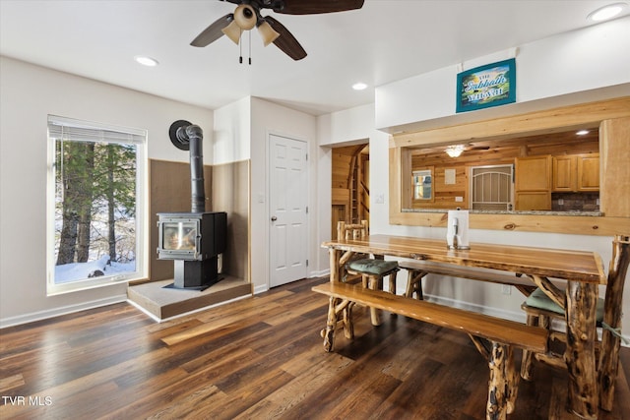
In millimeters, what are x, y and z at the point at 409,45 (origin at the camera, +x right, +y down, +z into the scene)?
(820, -1418, 2512)

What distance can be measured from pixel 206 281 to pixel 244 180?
53.0 inches

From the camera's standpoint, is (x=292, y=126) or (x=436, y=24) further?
(x=292, y=126)

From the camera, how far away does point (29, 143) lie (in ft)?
9.36

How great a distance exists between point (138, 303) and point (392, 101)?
3657mm

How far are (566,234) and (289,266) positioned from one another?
3152 mm

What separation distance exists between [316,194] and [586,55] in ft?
10.8

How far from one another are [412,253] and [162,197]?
328 cm

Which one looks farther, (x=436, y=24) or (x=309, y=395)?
(x=436, y=24)

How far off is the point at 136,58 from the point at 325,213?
309cm

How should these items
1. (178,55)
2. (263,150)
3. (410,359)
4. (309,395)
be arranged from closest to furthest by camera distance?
(309,395) → (410,359) → (178,55) → (263,150)

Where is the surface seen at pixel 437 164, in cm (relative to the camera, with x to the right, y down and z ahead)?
(276, -102, 655)

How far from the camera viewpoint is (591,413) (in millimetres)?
1563

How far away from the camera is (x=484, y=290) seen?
2967 mm

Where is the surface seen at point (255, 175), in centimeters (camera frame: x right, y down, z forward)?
(-78, -45, 380)

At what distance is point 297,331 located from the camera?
105 inches

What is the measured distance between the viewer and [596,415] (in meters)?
1.56

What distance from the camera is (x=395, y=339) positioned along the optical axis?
2.51 metres

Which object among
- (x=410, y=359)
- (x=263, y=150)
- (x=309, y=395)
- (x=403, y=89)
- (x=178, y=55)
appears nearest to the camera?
(x=309, y=395)

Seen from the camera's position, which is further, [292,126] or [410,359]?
[292,126]

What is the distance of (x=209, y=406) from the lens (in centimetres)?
169

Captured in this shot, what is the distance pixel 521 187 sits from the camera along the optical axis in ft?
18.0

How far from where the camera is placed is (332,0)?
1596mm
